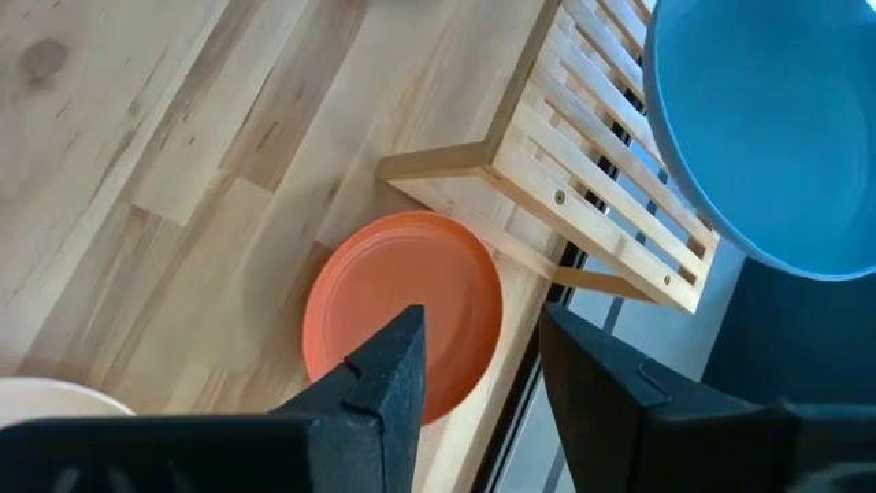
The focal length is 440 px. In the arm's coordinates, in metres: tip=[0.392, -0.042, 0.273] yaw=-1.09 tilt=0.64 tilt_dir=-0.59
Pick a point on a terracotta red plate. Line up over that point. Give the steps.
Terracotta red plate: pixel (415, 260)
Going straight down, the gripper lands at: (263, 248)
Offset right in the image ≈ 0.131 m
Offset up in the image ≈ -0.015 m
Image right, in the arm's axes = (cos(yaw), sin(yaw)) = (cos(-1.09), sin(-1.09)) = (0.462, -0.887)
Image up, in the arm's axes = (-sin(yaw), cos(yaw)) = (0.887, 0.462)
Move = offset right × image right + offset up × image up = 0.131 × (0.462, -0.887) + (-0.015) × (0.887, 0.462) = (0.047, -0.123) m
New position = tip + move = (0.392, -0.042) + (0.047, -0.123) = (0.439, -0.165) m
Length of the move = √(0.047² + (-0.123)²) = 0.132 m
Lined up to begin with (within 0.02 m)? 0.132 ≥ 0.02, so no
